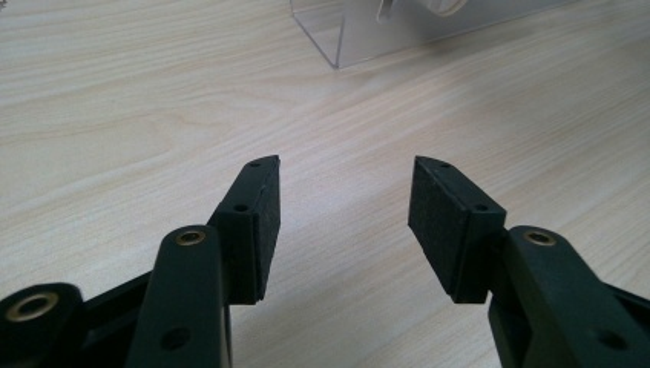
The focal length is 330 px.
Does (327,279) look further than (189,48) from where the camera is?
No

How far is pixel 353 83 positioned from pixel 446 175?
5.06 inches

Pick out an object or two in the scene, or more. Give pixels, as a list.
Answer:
- clear stand [338, 39]

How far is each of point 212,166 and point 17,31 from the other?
154 mm

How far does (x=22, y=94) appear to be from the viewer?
0.566 ft

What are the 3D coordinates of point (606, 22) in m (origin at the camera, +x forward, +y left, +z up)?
(0.278, -0.237, 0.137)

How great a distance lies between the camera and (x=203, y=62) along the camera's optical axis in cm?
20.0

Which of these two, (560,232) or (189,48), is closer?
(560,232)

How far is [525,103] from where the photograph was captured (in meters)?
0.214

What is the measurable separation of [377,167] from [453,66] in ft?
0.347

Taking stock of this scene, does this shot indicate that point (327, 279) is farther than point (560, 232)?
No

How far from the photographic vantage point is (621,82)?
0.780 feet

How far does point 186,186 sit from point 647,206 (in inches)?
9.57

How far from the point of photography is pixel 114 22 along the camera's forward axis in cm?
21.0

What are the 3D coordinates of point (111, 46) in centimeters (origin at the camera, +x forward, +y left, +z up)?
(19.8, 12.9, 8.3)

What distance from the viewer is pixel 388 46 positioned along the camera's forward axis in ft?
0.707

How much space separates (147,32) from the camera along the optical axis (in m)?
0.208

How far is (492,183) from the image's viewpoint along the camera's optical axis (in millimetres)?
177
